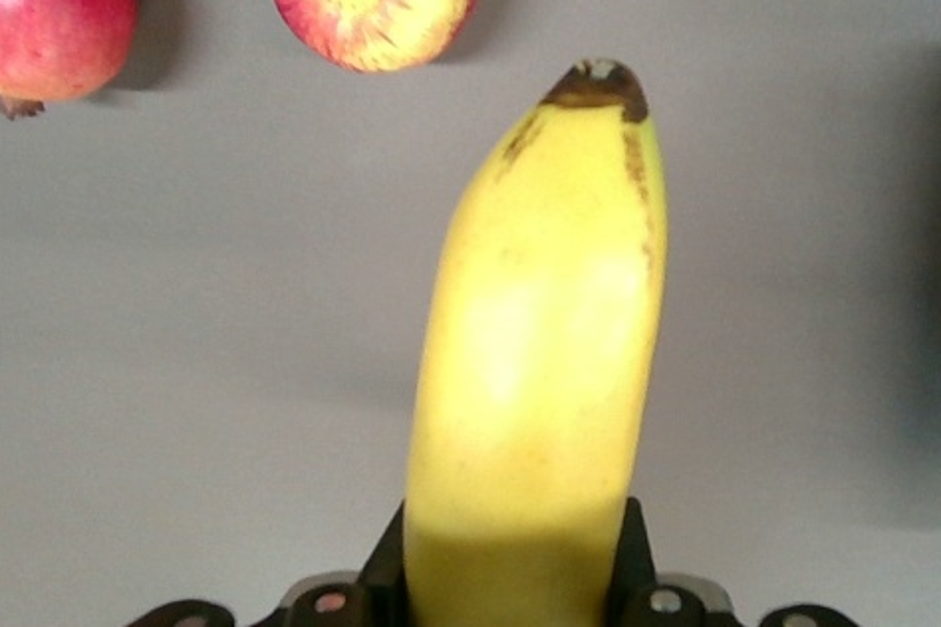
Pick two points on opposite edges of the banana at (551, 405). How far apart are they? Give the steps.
True size ≈ 3.5 cm
Endpoints: (417, 383), (641, 420)
Size in the image = √((641 - 417)² + (420 - 383)²) = 227 px
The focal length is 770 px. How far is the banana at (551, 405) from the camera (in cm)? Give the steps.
Distance from the camera = focal length × true size / size in the image = 770 × 3.5 / 227 = 11.9 cm
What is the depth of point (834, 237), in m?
0.350
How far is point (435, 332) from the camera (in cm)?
11.7
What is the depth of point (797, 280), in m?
0.360
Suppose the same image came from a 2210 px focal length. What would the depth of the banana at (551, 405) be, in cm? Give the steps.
Distance from the camera = focal length × true size / size in the image = 2210 × 3.5 / 227 = 34.1 cm
